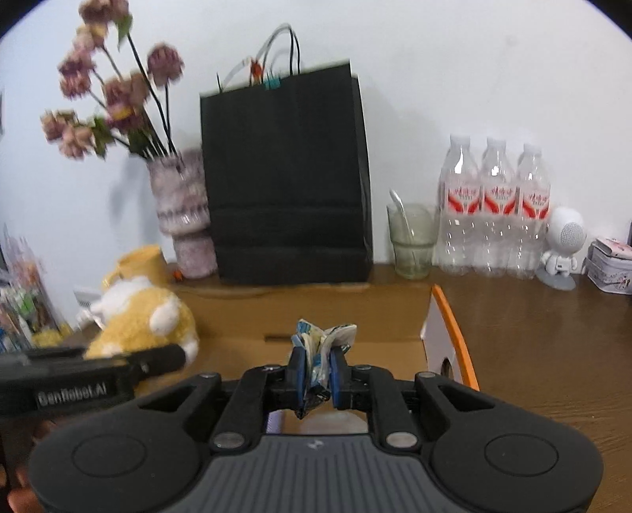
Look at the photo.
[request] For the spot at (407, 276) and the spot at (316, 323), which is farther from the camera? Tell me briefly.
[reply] The spot at (407, 276) sits farther back.
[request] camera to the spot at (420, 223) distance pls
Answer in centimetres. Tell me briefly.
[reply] That's 45.9 centimetres.
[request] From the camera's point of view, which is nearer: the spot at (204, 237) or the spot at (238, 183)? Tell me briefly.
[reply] Going with the spot at (238, 183).
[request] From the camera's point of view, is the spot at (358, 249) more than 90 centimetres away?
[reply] nope
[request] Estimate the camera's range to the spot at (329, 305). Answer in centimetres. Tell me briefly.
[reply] I'd estimate 31.7 centimetres.
